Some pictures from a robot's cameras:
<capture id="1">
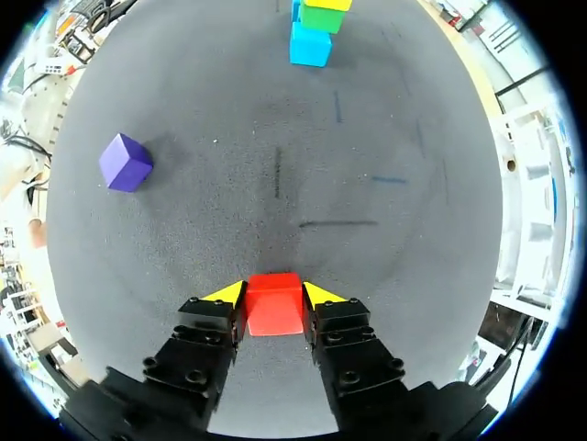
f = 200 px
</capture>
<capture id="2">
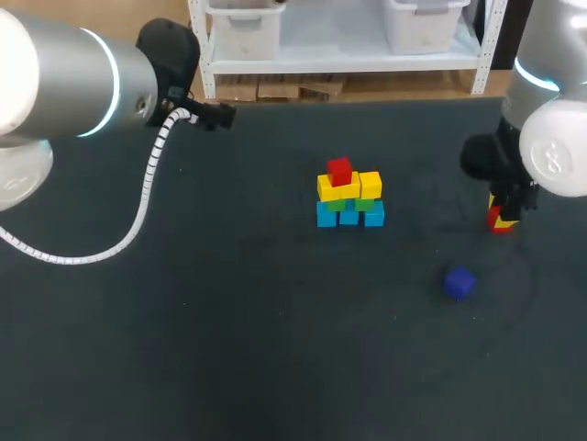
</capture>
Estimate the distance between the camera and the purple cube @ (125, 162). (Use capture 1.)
The depth is 9.6 cm.
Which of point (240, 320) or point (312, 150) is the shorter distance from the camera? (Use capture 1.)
The nearer one is point (240, 320).
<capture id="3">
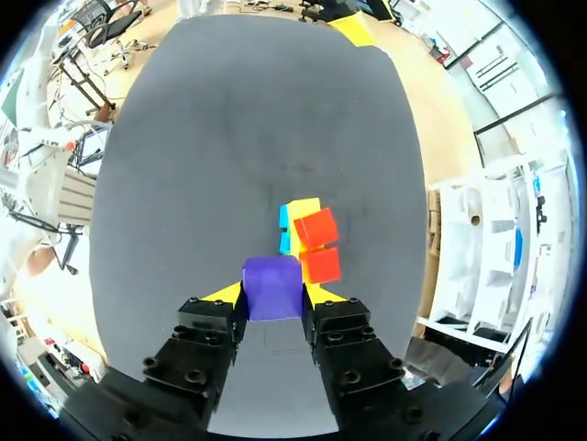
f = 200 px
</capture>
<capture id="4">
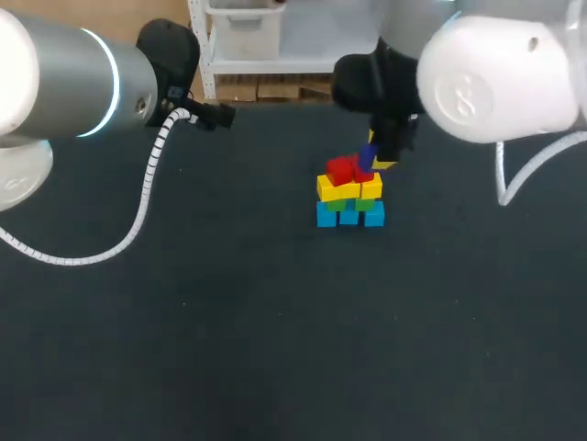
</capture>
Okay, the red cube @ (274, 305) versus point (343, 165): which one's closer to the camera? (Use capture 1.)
The closer one is the red cube @ (274, 305).
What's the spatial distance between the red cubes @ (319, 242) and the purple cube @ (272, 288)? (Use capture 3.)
Somewhere around 8.5 cm.
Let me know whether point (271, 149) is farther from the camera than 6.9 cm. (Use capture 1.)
yes
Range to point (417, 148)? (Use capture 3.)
Depth: 35.8 cm.
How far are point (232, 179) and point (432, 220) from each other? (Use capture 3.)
I get 161.0 cm.
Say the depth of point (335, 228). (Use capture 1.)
Its depth is about 13.2 cm.
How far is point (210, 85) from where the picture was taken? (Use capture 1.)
It's about 12.8 cm away.
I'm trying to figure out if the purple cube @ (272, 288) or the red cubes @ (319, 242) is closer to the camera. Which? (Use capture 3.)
It looks like the purple cube is nearer.
